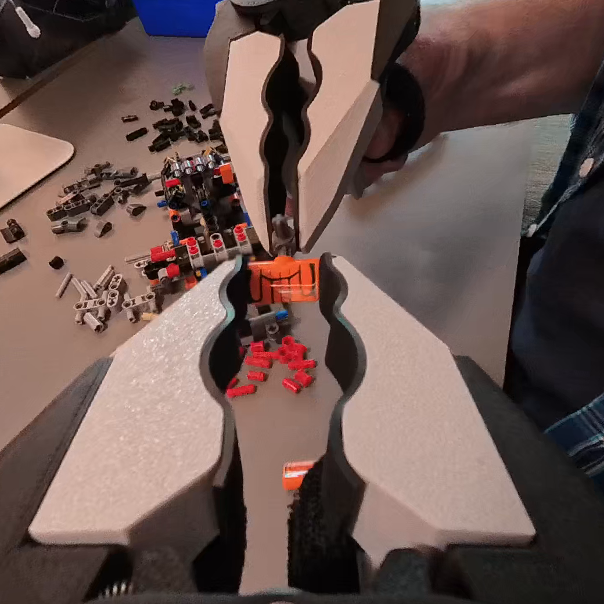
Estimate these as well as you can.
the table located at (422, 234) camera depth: 0.33 m
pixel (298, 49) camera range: 0.21 m
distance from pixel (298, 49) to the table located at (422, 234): 0.16 m
